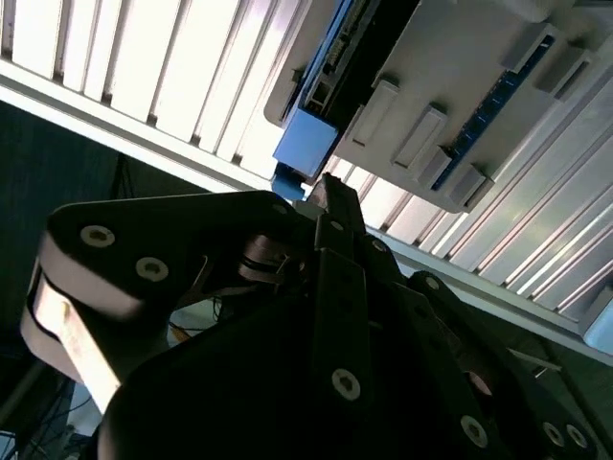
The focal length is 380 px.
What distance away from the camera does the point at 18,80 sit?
0.314 metres

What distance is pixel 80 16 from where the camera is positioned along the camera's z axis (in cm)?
28.7

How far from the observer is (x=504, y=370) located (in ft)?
0.322

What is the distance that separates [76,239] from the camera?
0.075m

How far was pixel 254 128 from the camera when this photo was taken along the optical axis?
1.083ft

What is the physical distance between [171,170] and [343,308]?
0.306 m

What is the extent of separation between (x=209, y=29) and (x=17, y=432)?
1954 millimetres

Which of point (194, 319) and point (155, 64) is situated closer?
point (155, 64)

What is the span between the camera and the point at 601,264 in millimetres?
397

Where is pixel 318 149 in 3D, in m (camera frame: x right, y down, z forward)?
(0.006, -0.035, 0.173)

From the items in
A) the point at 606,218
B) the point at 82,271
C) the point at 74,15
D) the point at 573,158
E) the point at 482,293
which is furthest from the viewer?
the point at 482,293

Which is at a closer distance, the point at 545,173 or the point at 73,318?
the point at 73,318

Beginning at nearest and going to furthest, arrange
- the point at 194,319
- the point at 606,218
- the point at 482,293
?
1. the point at 606,218
2. the point at 482,293
3. the point at 194,319

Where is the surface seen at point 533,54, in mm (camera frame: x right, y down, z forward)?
(162, -123, 267)

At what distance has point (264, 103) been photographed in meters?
0.318

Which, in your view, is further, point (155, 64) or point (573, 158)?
point (573, 158)

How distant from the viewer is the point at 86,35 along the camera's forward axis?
29.4cm

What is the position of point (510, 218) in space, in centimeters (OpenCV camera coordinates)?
(20.0, -0.9, 36.8)

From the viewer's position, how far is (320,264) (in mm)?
96

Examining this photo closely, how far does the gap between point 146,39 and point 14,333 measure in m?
1.946

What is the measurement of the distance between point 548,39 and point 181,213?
286 mm

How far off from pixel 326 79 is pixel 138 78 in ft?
0.711

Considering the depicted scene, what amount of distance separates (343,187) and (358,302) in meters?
0.084
